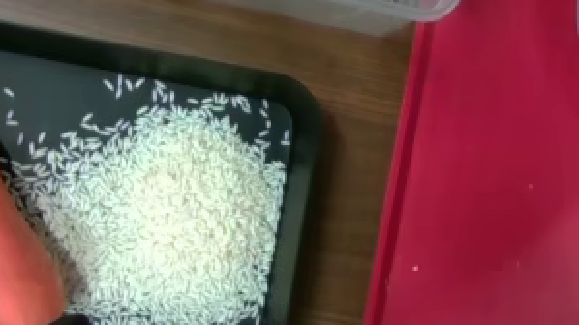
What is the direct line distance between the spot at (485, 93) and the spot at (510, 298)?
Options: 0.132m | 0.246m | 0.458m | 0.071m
0.132m
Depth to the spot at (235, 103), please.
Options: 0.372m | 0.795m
0.372m
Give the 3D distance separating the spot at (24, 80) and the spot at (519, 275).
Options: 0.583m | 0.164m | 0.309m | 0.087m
0.309m
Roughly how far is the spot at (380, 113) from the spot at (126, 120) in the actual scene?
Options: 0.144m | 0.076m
0.144m
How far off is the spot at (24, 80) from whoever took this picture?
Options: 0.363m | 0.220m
0.363m
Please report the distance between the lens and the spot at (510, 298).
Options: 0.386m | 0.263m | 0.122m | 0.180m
0.386m
